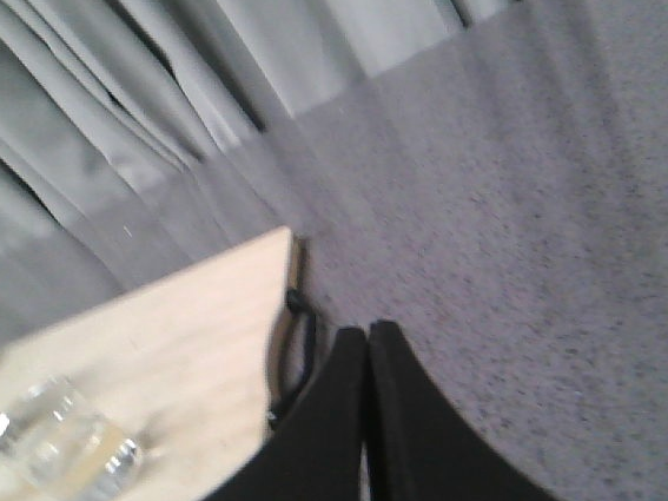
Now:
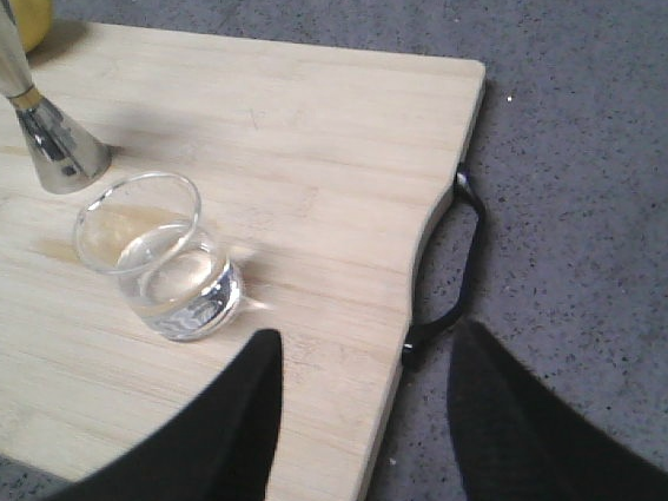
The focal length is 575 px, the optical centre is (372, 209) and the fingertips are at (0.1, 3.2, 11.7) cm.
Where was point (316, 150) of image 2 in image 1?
[183, 336]
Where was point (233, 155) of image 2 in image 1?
[123, 372]
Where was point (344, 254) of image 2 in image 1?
[213, 385]
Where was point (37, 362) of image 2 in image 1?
out of view
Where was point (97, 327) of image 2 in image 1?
out of view
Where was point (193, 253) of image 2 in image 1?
[88, 441]
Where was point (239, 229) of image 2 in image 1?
[135, 414]
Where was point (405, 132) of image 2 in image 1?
[245, 291]
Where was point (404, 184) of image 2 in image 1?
[249, 321]
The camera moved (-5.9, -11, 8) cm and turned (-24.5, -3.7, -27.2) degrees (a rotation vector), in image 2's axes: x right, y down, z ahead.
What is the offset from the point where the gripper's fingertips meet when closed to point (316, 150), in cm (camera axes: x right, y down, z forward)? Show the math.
Same point in image 1: (183, 336)
Lens distortion: small
With the camera's turn undone = (183, 336) rotated by (24.5, 3.7, 27.2) degrees = (239, 2)
Disparity in y = 2 - 150 = -148 px
Pixels from centre = 2 - 209 = -207 px
Depth = (focal length * move down - pixels from centre * move ahead) / disparity = (575 * (-11) - (-207) * 8) / (-148) = (-6325 - (-1656)) / (-148) = -4669 / (-148) = 31.5 cm
Right of the camera = (x - centre x) * depth / focal length = (316 - 372) * 31.5 / 575 = -3.1 cm
Down from the camera = (y - centre y) * depth / focal length = (150 - 209) * 31.5 / 575 = -3.2 cm
From the fingertips = (right, down, depth) - fingertips = (-3.1, -3.2, 31.5) - (0.1, 3.2, 11.7) = (-3.2, -6.4, 19.8) cm
Between the fingers? no
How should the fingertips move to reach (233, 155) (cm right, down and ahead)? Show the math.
Same point in image 1: (123, 372)
Lens distortion: small
With the camera's turn undone = (123, 372) rotated by (24.5, 3.7, 27.2) degrees = (174, 8)
Disparity in y = 8 - 155 = -147 px
Pixels from centre = 8 - 209 = -201 px
Depth = (focal length * move down - pixels from centre * move ahead) / disparity = (575 * (-11) - (-201) * 8) / (-147) = (-6325 - (-1608)) / (-147) = -4717 / (-147) = 32.1 cm
Right of the camera = (x - centre x) * depth / focal length = (233 - 372) * 32.1 / 575 = -7.8 cm
Down from the camera = (y - centre y) * depth / focal length = (155 - 209) * 32.1 / 575 = -3.0 cm
From the fingertips = (right, down, depth) - fingertips = (-7.8, -3.0, 32.1) - (0.1, 3.2, 11.7) = (-7.9, -6.2, 20.4) cm
Between the fingers? no
